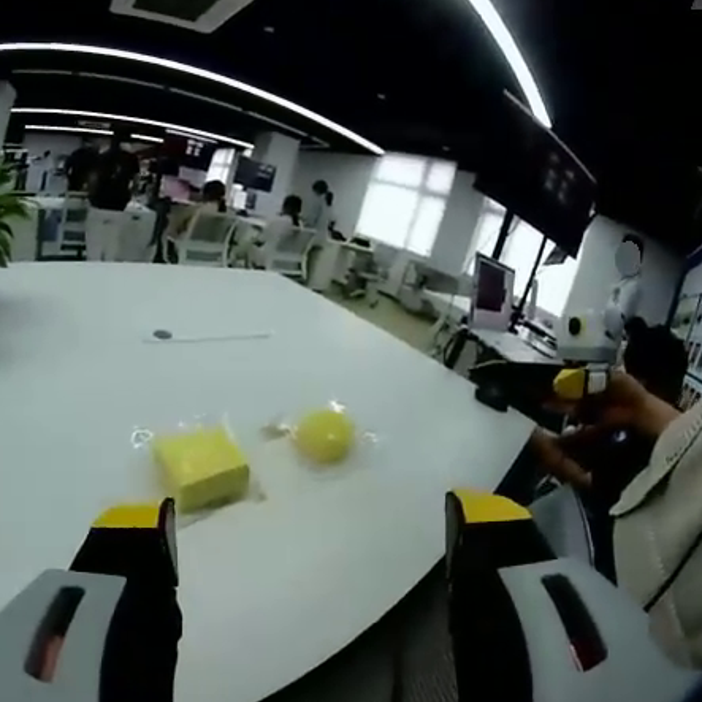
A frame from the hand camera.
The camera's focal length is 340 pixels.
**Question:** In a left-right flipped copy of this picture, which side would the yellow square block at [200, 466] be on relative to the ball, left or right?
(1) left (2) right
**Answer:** 2

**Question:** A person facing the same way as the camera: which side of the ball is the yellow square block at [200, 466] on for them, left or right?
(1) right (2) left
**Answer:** 2

